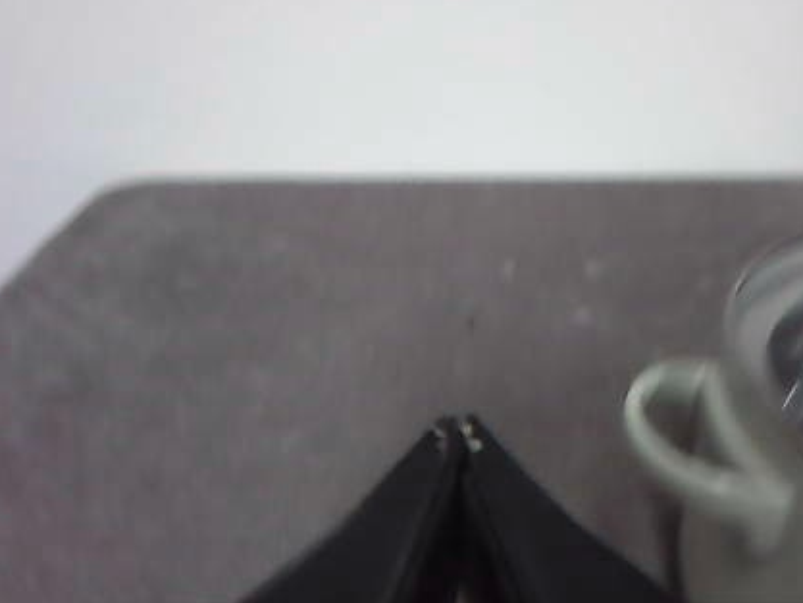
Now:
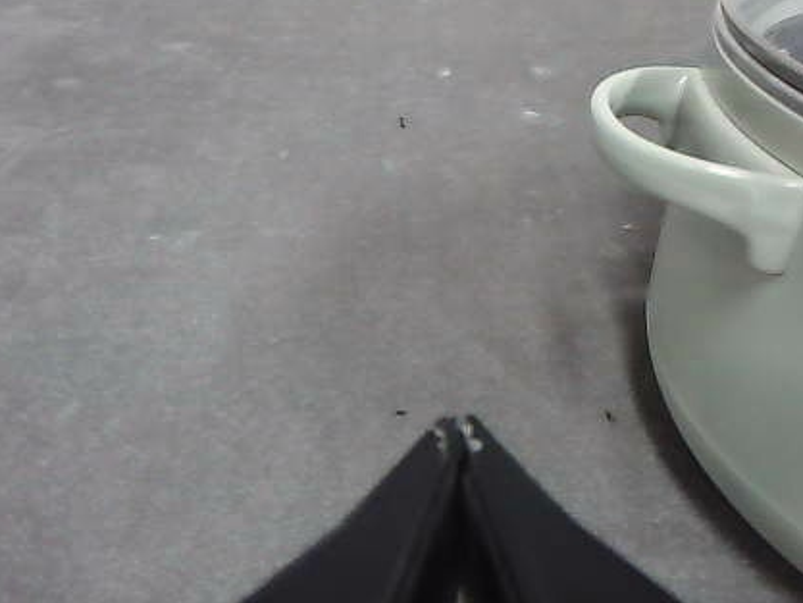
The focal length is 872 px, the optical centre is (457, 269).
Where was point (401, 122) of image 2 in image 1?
[470, 322]
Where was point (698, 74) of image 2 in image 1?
[715, 366]
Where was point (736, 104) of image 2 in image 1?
[736, 407]
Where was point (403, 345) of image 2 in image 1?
hidden
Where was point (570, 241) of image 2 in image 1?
[616, 451]
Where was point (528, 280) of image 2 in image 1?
[578, 489]
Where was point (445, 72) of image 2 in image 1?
[508, 270]
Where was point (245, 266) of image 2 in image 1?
[337, 469]
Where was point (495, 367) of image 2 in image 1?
hidden
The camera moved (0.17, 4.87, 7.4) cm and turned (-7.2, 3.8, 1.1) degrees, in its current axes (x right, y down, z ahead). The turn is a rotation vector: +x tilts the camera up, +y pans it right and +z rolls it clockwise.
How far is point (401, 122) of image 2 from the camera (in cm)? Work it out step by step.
Match in image 1: (470, 322)
Lens distortion: small
With the camera's turn undone = (470, 322) rotated by (7.2, -3.8, -1.1) degrees = (412, 213)
Parallax in y = 213 − 122 = 91 px
Pixels from centre = 213 − 269 = -56 px
Depth = (focal length × move down − pixels from centre × move ahead) / parallax = (872 × 4.87 − (-56) × 7.4) / 91 = (4246.64 − (-414.4)) / 91 = 4661.04 / 91 = 51.2 cm
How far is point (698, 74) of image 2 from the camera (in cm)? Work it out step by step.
Match in image 1: (715, 366)
Lens distortion: small
With the camera's turn undone = (715, 366) rotated by (7.2, -3.8, -1.1) degrees = (653, 251)
Parallax in y = 251 − 74 = 177 px
Pixels from centre = 251 − 269 = -18 px
Depth = (focal length × move down − pixels from centre × move ahead) / parallax = (872 × 4.87 − (-18) × 7.4) / 177 = (4246.64 − (-133.2)) / 177 = 4379.84 / 177 = 24.7 cm
